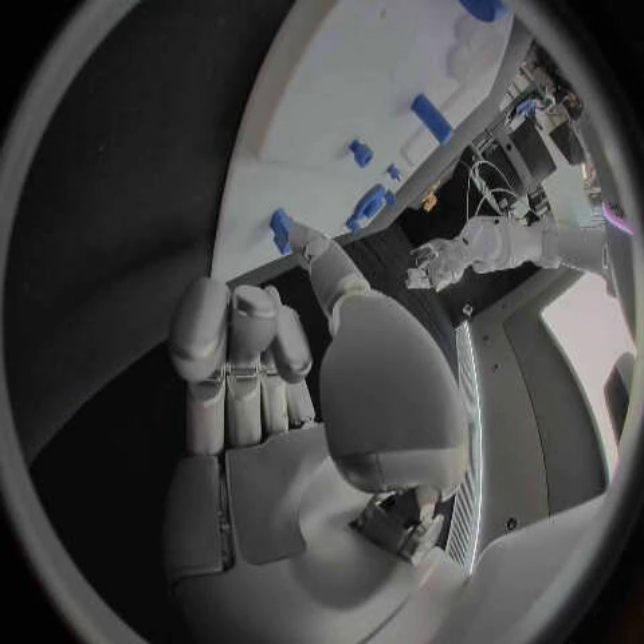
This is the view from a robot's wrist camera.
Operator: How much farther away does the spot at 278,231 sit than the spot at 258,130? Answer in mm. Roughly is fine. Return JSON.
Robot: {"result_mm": 68}
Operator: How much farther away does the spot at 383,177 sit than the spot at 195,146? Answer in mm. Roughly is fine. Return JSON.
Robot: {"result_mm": 163}
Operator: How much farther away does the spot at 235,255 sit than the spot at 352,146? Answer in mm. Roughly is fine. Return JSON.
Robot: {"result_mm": 35}
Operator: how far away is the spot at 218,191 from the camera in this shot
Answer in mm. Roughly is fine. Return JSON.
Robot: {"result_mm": 93}
